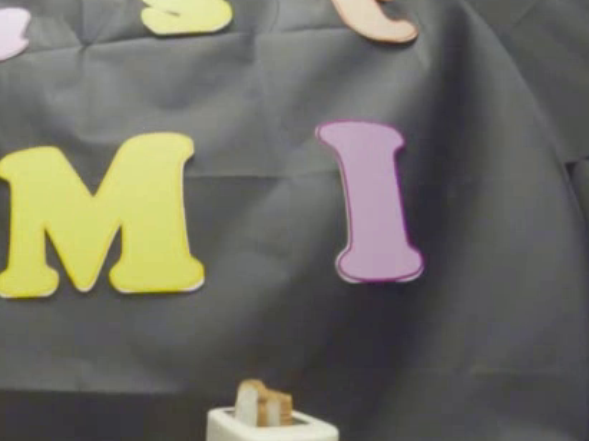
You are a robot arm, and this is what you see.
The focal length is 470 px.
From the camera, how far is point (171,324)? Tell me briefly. Roughly 26.3 inches from the viewpoint.
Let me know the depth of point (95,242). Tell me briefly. 27.6 inches, roughly.
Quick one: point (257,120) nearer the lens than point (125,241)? No
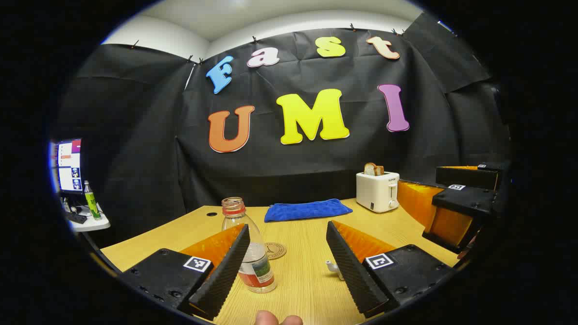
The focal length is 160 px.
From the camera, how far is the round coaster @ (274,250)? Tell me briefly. Roughly 12.6 inches from the viewpoint.
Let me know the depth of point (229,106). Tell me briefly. 31.3 inches, roughly.
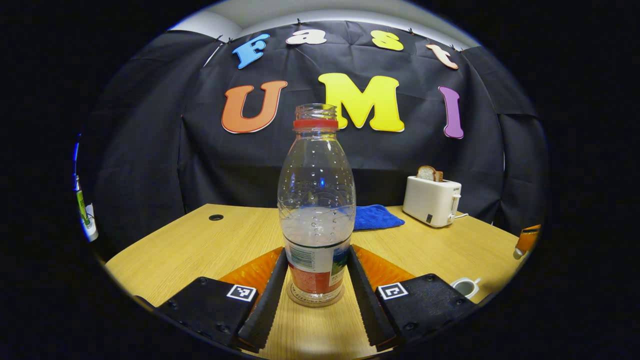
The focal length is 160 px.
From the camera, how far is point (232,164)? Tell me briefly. Roughly 21.7 inches from the viewpoint.
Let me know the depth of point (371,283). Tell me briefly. 3.1 inches, roughly.
